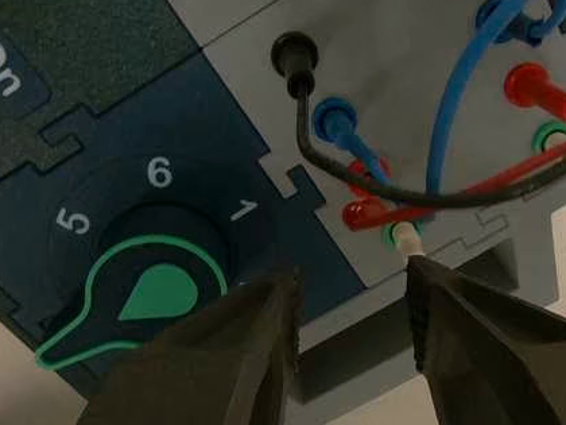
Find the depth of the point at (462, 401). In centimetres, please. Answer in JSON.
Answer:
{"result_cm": 11.1}
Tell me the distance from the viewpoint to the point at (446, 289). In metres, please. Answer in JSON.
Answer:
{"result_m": 0.110}
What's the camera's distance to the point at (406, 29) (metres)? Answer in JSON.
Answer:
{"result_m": 0.162}
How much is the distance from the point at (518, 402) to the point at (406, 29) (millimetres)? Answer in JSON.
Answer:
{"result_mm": 115}
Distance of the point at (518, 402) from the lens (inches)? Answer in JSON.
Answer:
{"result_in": 3.1}
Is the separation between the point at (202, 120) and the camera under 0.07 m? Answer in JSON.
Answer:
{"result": false}
